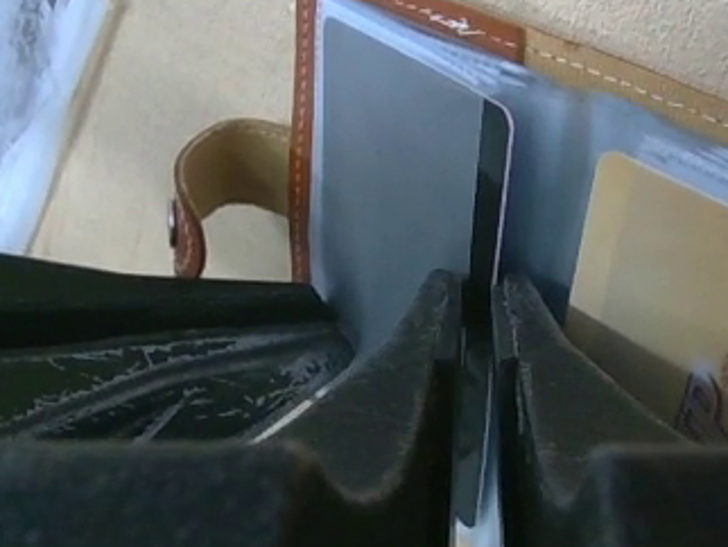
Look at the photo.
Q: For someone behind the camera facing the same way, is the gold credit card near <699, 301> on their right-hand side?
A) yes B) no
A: A)
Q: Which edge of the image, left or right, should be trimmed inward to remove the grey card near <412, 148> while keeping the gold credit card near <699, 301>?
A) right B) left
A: B)
